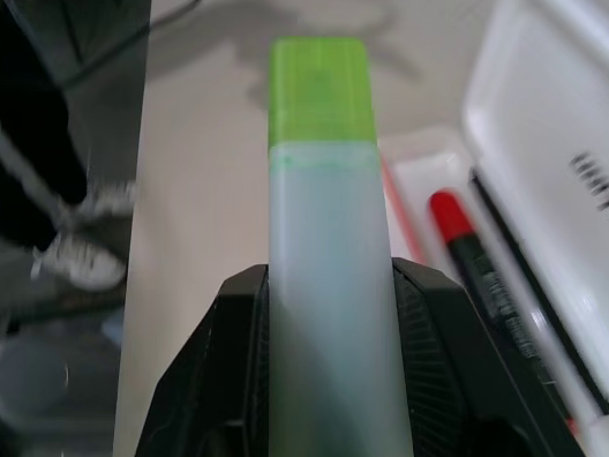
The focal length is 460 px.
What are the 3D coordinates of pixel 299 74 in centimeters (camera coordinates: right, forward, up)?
(-0.1, 11.0, 3.7)

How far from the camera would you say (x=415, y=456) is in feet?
0.245

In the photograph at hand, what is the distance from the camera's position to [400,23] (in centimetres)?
36.9

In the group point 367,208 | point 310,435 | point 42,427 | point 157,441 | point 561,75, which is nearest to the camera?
point 157,441

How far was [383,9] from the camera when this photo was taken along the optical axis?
38.3cm

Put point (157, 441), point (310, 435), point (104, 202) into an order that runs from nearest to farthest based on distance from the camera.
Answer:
point (157, 441) → point (310, 435) → point (104, 202)

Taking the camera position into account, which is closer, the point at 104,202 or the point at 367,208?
the point at 367,208

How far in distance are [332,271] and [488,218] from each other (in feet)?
0.590

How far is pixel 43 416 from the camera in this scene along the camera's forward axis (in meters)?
0.343

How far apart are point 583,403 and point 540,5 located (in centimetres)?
16.6

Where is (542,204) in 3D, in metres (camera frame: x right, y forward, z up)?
(0.114, 0.219, 0.011)

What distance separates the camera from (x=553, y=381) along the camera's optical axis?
0.185m

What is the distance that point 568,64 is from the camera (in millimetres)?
186

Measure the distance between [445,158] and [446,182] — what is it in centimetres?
1.8

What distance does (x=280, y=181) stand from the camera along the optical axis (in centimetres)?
9.9

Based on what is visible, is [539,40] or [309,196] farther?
[539,40]

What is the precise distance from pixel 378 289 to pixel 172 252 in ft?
0.644

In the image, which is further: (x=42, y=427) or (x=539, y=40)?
(x=42, y=427)

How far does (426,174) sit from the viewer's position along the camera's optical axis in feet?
0.873

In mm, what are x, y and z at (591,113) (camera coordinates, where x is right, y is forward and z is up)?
(112, 180, 45)

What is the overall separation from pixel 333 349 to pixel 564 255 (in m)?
0.171

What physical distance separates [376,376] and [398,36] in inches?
13.25

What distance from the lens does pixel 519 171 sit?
0.758ft
